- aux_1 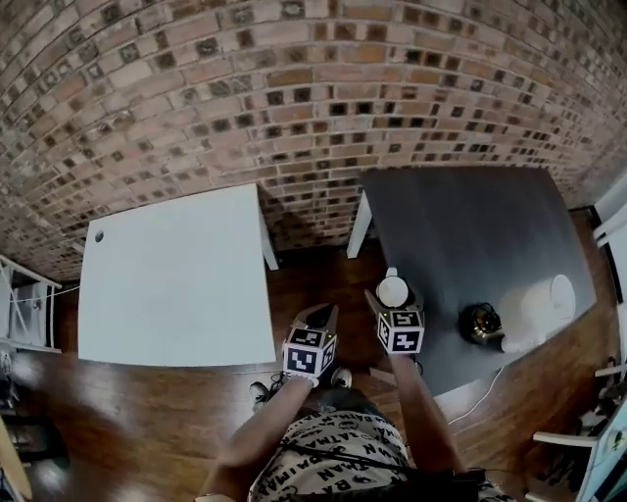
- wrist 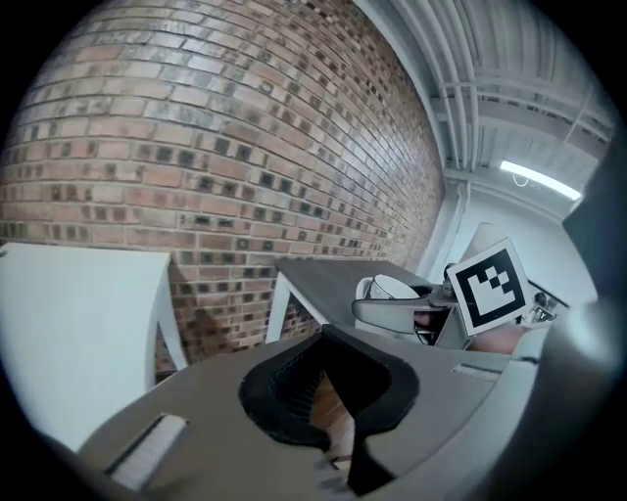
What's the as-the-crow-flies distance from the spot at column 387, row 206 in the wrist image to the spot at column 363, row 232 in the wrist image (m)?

approx. 0.322 meters

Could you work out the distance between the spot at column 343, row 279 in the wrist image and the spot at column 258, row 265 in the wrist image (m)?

approx. 0.358 meters

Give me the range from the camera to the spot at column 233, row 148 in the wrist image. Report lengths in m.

approx. 0.358 meters

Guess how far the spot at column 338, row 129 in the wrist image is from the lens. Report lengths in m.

approx. 0.541 meters

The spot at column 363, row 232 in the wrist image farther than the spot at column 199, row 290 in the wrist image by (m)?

approx. 0.492 meters

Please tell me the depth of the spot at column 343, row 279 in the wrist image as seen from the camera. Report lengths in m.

approx. 0.626 meters

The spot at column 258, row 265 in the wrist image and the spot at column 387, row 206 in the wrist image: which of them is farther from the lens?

the spot at column 387, row 206 in the wrist image

